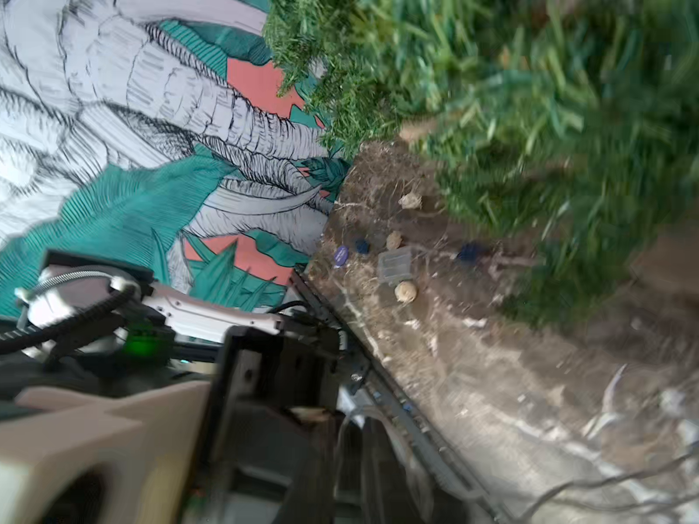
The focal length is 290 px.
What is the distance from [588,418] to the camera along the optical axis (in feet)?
0.916

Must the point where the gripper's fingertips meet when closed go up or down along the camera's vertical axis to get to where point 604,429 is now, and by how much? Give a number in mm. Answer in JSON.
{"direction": "down", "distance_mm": 91}

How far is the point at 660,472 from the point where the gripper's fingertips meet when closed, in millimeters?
310

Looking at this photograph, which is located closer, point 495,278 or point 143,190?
point 495,278

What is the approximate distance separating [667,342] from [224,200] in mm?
733

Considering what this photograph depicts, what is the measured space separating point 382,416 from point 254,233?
50.1 centimetres

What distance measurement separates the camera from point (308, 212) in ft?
2.619

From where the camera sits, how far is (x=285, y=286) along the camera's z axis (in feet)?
2.755

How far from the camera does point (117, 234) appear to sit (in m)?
0.601

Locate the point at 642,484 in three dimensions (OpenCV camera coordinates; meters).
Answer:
(0.244, 0.172, 0.243)

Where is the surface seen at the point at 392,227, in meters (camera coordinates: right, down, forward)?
(0.082, -0.060, 0.561)

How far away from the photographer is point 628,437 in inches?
10.08

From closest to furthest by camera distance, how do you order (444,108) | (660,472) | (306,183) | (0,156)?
(444,108), (660,472), (0,156), (306,183)

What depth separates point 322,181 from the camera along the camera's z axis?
78.8 centimetres

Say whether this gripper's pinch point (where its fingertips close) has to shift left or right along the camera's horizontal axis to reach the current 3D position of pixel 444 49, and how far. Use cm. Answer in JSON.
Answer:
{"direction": "right", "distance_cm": 3.5}

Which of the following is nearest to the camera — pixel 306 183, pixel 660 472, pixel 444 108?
pixel 444 108

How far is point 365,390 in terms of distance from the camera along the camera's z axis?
1.674 feet

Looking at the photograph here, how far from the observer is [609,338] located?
0.928ft

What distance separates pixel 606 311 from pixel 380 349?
311 mm

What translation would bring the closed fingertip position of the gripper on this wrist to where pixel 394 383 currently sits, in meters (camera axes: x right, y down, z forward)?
(0.072, 0.128, 0.373)

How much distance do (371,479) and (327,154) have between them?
0.768 m

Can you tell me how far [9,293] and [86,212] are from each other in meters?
0.202

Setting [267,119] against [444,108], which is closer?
[444,108]

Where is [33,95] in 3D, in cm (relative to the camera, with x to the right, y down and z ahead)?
(-52.1, -25.5, 48.2)

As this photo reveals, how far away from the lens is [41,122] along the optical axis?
1.626 ft

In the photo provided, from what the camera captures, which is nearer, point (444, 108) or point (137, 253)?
point (444, 108)

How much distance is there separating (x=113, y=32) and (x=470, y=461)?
819 millimetres
